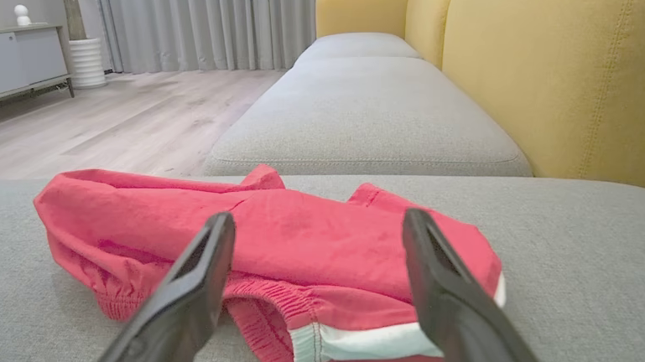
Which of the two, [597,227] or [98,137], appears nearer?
[597,227]

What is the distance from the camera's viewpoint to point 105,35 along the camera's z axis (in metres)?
3.727

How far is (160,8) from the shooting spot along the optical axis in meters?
3.622

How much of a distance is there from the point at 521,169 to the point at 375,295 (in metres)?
0.541

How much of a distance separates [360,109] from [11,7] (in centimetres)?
306.5

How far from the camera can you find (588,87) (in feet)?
1.914

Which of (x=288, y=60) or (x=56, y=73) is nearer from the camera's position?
(x=56, y=73)

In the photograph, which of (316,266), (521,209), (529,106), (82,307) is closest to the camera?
(316,266)

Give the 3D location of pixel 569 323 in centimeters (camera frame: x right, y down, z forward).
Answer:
(15.6, 9.0, 25.9)

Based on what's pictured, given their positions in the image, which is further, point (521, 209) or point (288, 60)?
point (288, 60)

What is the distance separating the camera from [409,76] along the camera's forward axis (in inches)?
46.41

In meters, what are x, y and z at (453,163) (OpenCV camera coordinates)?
(0.206, -0.027, 0.658)

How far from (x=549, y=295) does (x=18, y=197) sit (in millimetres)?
538

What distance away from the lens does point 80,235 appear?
0.271 m

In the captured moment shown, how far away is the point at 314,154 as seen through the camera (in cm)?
68.0

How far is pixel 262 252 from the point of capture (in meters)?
0.244

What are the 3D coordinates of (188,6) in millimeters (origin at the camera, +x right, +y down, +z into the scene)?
(-1171, -1525, 3602)

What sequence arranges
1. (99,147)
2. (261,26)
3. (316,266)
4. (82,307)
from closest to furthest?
(316,266) → (82,307) → (99,147) → (261,26)

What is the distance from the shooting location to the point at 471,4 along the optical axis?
3.990 ft

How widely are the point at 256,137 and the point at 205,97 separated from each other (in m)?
2.150

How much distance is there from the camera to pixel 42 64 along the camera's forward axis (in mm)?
2568

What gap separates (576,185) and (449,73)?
1011 mm

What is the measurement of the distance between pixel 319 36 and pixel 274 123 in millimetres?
2276
